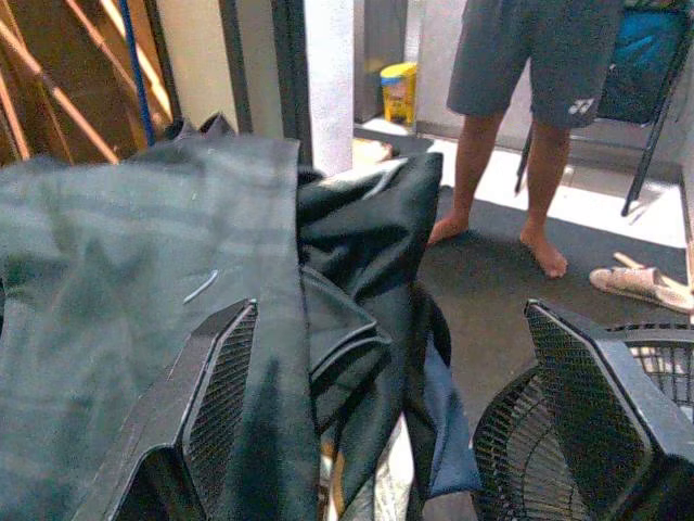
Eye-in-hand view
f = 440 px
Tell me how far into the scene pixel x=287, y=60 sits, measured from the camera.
91.7 cm

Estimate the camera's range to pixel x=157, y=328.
14.5 cm

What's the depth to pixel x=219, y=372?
8.4 cm

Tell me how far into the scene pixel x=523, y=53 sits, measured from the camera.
103.3 cm

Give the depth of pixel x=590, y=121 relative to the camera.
106.5 cm

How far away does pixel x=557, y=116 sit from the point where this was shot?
105.6 cm

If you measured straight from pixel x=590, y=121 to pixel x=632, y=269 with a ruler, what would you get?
41.4 cm

